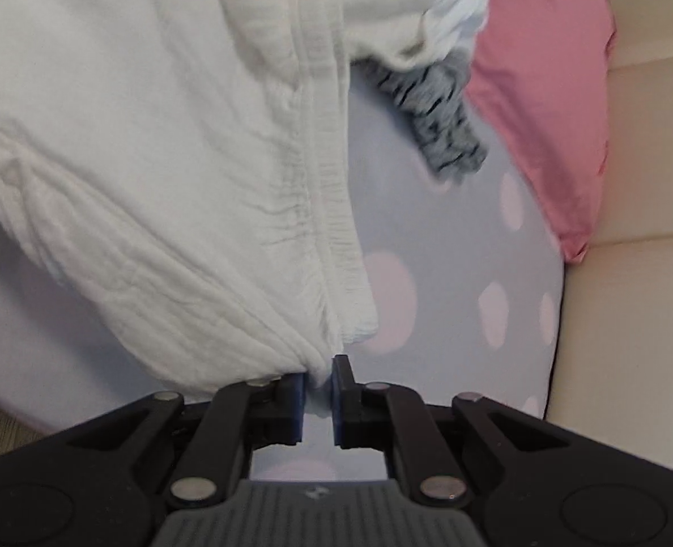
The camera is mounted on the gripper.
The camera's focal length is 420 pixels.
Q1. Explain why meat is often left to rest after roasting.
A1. Resting helps the meat keep more of its juices when it is cut.

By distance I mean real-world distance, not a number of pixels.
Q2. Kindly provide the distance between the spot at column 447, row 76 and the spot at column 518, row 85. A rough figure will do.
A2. 20 centimetres

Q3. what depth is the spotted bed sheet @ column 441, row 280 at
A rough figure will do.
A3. The depth is 35 centimetres.

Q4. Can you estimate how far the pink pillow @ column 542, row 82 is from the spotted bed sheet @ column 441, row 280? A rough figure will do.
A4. Roughly 33 centimetres in a straight line.

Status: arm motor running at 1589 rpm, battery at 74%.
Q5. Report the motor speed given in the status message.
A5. 1589 rpm

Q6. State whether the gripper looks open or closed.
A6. Nearly closed, pinching the fabric

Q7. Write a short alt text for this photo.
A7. A black gripper holds white fabric above a polka-dot sheet beside a pink pillow.

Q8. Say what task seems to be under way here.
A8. Picking up or moving white fabric

